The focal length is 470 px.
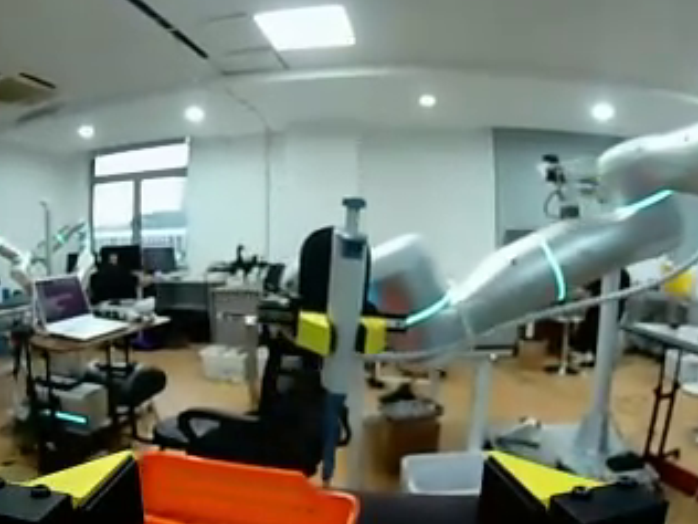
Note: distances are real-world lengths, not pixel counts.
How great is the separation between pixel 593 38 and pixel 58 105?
186.03 inches

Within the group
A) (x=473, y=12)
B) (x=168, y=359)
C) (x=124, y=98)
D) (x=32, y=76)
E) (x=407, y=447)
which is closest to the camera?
(x=407, y=447)

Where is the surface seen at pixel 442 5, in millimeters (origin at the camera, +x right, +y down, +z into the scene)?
(629, -1645, 2656)

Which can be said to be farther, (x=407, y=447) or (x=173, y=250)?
(x=173, y=250)

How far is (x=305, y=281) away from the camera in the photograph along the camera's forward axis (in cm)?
43.4

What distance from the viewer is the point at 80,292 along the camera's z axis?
209.8 centimetres

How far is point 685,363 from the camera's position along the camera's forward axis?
3.428 meters

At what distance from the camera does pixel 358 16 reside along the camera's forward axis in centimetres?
283.7

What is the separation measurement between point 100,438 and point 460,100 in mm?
4145

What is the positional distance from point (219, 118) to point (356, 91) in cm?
160.9

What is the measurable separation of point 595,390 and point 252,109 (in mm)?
3946

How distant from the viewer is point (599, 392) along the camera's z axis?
2091 mm

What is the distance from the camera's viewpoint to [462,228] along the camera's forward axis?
17.218 ft

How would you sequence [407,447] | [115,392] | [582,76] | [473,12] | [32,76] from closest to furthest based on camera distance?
[407,447] < [115,392] < [473,12] < [32,76] < [582,76]

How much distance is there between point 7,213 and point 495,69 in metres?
5.282

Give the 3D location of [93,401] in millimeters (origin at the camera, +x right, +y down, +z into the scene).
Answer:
(-1437, 783, 2295)

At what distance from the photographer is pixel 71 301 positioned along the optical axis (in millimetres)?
2011

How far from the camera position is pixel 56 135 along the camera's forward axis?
4.579 m

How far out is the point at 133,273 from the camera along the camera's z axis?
16.175 ft

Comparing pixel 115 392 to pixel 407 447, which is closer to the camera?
pixel 407 447

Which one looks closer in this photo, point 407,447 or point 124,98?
point 407,447

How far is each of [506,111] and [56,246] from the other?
14.283 ft

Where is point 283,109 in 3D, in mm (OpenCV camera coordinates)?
(-648, -1576, 4629)
